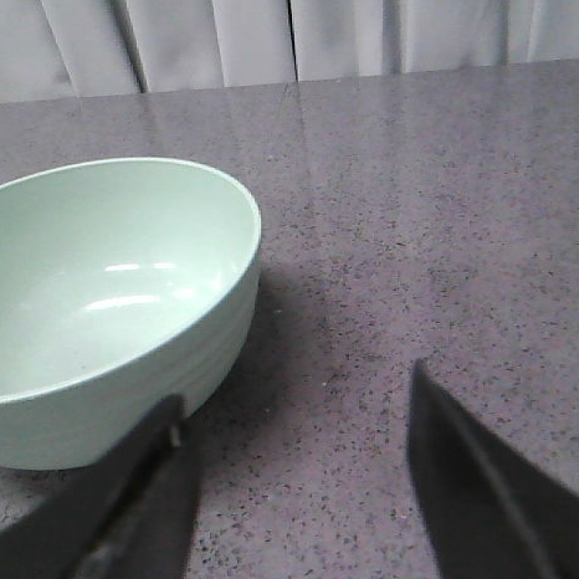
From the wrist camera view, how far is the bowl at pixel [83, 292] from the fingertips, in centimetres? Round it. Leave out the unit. 30
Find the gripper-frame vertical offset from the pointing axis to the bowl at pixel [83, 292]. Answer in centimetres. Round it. 8 down
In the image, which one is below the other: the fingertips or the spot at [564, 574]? the spot at [564, 574]
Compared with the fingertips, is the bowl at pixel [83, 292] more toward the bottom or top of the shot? top
